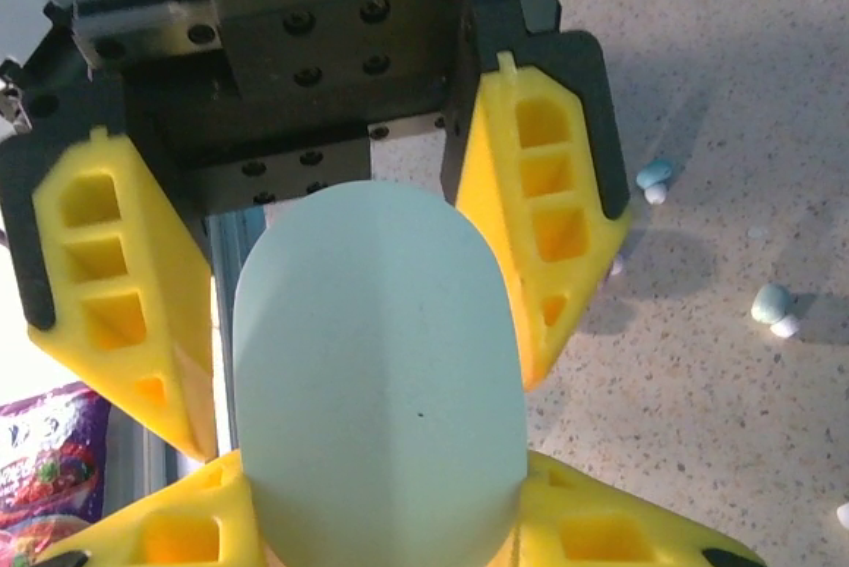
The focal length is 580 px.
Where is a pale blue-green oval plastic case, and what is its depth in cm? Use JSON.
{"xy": [382, 416], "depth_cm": 7.7}
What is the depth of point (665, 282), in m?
0.318
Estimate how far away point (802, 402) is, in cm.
27.2
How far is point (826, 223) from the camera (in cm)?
30.7
